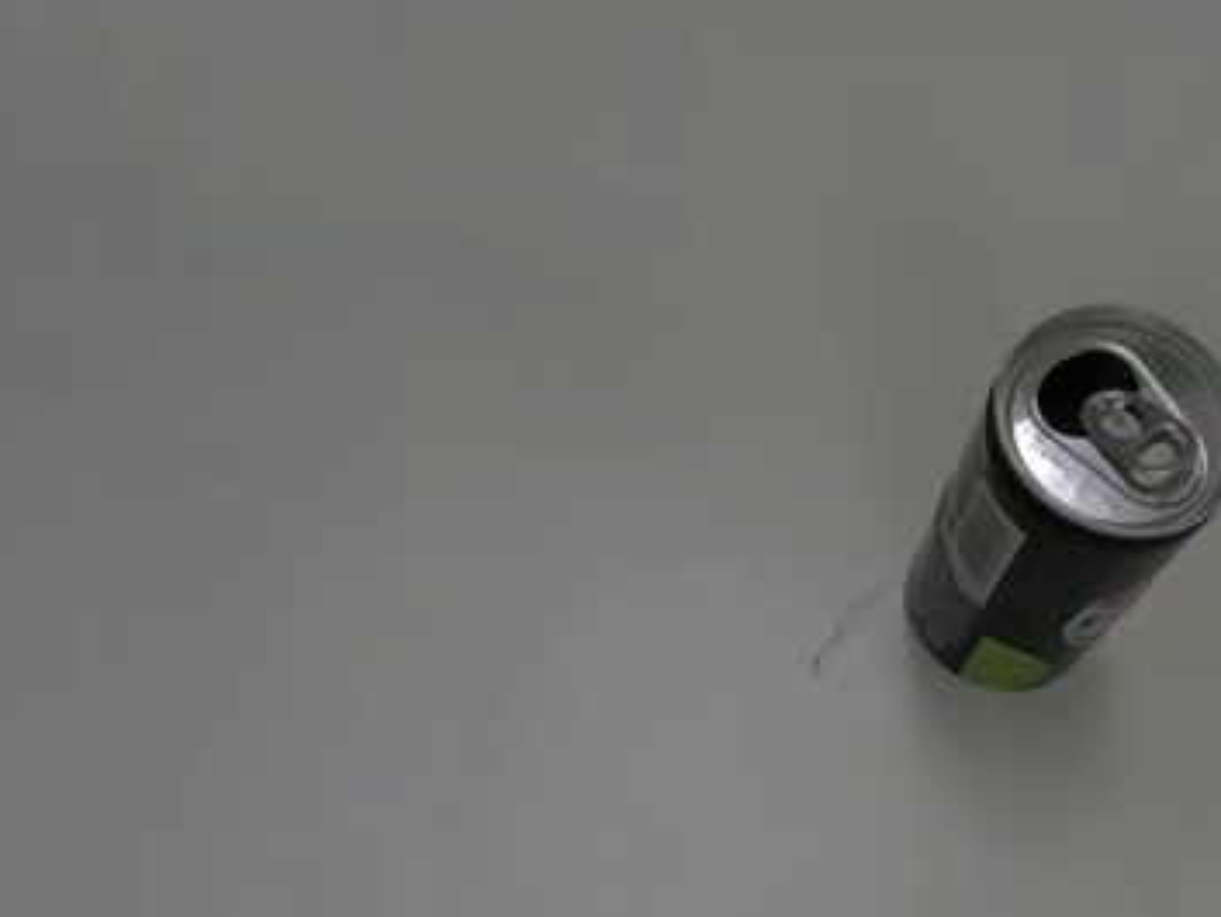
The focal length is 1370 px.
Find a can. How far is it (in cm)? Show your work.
Pixel: (1073, 503)
Edges: (979, 422), (1153, 581)
Apparent size = sqrt((1153 - 979)^2 + (581 - 422)^2) = 236 px
Physical size ≈ 5.0 cm
Depth = focal length * physical size / apparent size = 1370 * 5.0 / 236 = 29.0 cm
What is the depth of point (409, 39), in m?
0.392
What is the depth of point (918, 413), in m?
0.377
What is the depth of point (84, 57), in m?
0.372
